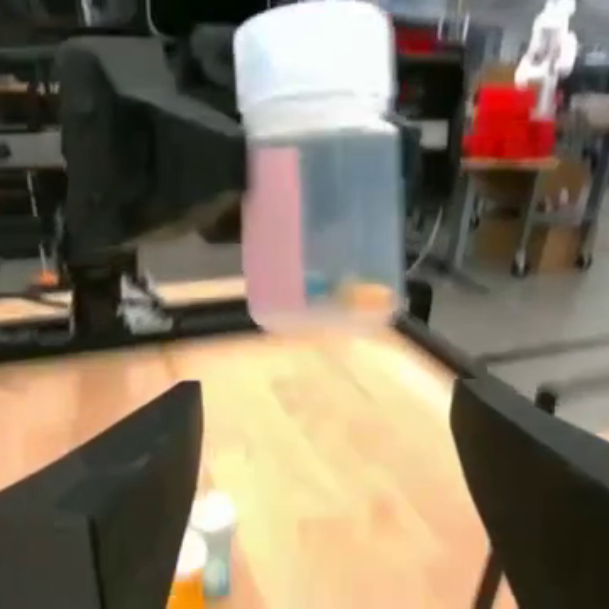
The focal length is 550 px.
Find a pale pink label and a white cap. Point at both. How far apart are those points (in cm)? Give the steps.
Pale pink label: pixel (273, 251), depth ≈ 10.6 cm
White cap: pixel (313, 48), depth ≈ 10.0 cm
Gap across the image ≈ 3.8 cm
Depth gap = 10.6 − 10.0 = 0.6 cm
Distance = √(gap across the image² + depth gap²) = √(3.8² + 0.6²) = 3.8 cm
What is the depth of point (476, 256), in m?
3.748
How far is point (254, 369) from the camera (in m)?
0.605
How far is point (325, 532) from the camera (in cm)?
39.4
